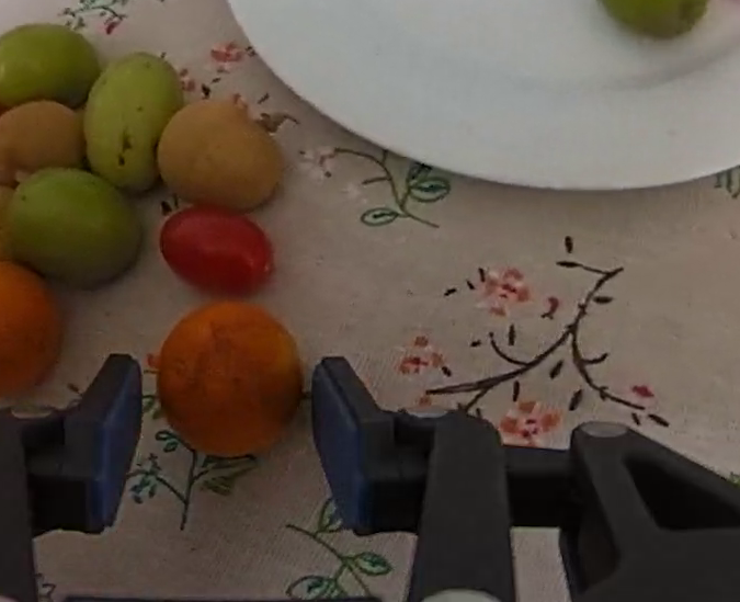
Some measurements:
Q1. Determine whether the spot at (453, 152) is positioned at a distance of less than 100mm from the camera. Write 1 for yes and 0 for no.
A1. 0

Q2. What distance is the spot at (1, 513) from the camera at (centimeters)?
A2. 7.0

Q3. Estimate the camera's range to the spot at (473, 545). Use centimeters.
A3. 7.3

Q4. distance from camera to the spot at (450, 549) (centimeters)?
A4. 7.3

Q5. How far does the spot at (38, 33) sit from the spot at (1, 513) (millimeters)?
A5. 179

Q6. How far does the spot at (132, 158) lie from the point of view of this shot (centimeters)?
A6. 19.5

